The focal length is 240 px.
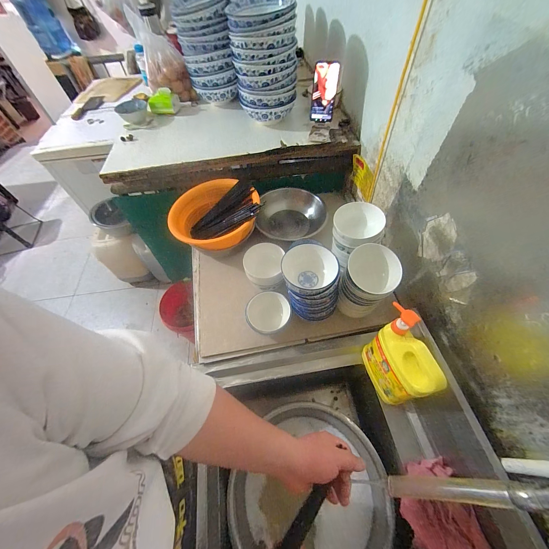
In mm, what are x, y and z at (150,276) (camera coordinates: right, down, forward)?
(-862, 15, 1670)

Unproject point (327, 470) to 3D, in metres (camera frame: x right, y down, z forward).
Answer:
(0.078, 0.290, 0.354)

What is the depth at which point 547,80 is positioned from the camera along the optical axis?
320mm

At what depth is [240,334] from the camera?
68.1cm

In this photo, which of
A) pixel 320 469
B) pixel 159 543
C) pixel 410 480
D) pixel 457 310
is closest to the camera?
pixel 159 543

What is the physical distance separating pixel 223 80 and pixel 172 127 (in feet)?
0.897

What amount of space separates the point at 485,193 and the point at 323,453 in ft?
1.690

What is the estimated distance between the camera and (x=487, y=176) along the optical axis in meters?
0.416

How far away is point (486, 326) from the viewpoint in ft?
1.485

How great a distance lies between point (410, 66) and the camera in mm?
549

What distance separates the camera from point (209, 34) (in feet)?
2.712

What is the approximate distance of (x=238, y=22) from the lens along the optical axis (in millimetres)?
706

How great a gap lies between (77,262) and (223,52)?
186.4 cm

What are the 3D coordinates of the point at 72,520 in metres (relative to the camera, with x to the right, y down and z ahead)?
(-0.146, 0.177, 0.173)

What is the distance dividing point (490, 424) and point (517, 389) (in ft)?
0.365

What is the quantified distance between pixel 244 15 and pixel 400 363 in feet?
3.370

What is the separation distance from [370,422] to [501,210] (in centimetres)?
69.7

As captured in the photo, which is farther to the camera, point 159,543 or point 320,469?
point 320,469

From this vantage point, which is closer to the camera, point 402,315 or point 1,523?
point 1,523

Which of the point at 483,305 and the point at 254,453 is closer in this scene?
the point at 254,453

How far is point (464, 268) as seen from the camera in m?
0.483

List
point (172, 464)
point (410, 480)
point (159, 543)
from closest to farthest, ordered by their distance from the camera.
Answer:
point (159, 543)
point (410, 480)
point (172, 464)

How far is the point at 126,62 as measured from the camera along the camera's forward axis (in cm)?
178.5
